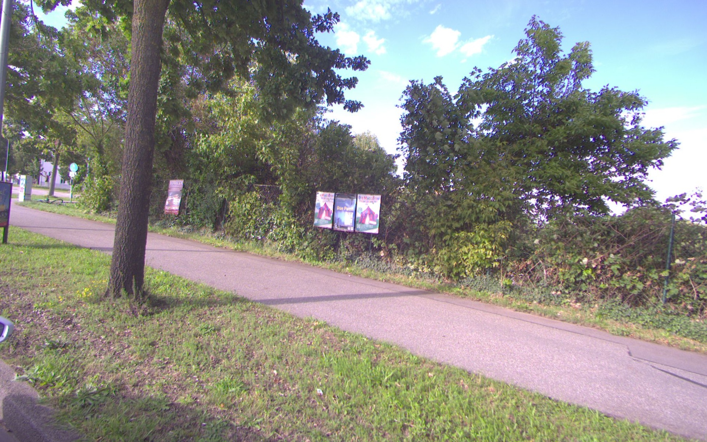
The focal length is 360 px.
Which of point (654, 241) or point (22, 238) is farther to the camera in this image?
point (22, 238)

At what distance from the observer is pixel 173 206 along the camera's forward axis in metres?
12.6

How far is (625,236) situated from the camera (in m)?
6.26

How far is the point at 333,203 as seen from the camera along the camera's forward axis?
900 centimetres

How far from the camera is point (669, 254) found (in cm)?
602

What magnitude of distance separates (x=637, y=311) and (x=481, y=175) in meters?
3.60

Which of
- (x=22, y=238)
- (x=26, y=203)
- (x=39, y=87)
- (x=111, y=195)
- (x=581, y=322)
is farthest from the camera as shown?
(x=26, y=203)

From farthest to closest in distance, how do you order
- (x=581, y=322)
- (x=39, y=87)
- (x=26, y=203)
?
(x=26, y=203)
(x=39, y=87)
(x=581, y=322)

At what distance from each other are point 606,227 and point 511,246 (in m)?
1.63

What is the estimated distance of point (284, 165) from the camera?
10024mm

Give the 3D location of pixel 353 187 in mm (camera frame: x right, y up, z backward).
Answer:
(-46, 1061, -9256)

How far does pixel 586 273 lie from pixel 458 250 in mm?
2197

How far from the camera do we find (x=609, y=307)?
605 centimetres

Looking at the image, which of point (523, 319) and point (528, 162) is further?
point (528, 162)

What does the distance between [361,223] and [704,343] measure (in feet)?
20.3

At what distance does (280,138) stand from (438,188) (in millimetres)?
4565

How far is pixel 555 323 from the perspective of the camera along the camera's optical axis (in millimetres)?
5748

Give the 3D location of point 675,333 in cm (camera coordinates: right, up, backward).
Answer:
(491, -151, -557)

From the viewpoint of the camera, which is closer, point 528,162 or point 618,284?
point 618,284

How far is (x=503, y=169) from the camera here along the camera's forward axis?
7122mm

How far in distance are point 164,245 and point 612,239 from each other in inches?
404

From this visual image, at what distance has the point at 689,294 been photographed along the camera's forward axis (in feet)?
19.1

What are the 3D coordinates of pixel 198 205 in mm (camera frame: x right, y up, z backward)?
(-5245, 821, -12143)
